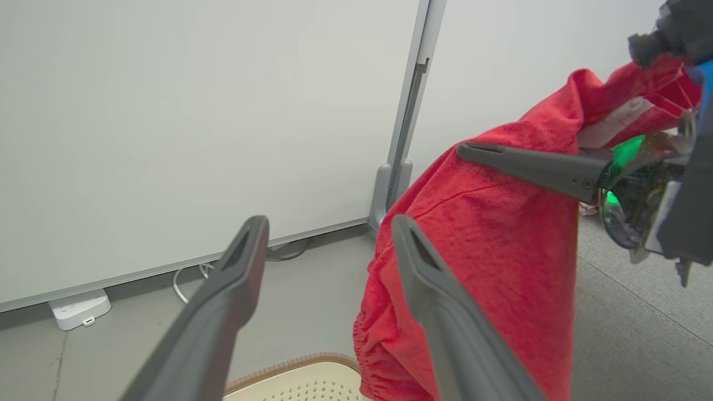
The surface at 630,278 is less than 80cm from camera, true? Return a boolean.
true
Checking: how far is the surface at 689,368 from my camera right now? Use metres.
0.327m
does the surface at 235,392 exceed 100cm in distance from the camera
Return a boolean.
false
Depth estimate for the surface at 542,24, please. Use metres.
0.905m
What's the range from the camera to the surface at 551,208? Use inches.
7.4in
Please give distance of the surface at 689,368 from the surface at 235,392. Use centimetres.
50.2cm
